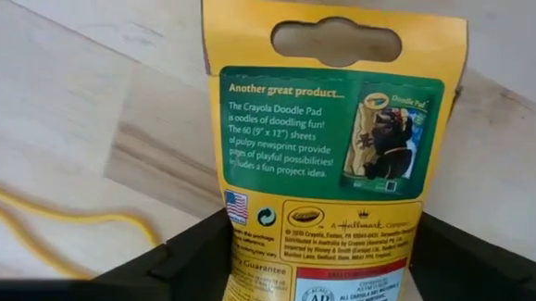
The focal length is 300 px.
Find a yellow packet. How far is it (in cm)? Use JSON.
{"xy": [331, 185], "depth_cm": 7.9}
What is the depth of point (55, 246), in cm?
11.5
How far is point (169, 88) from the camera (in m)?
0.098
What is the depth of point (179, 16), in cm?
9.2
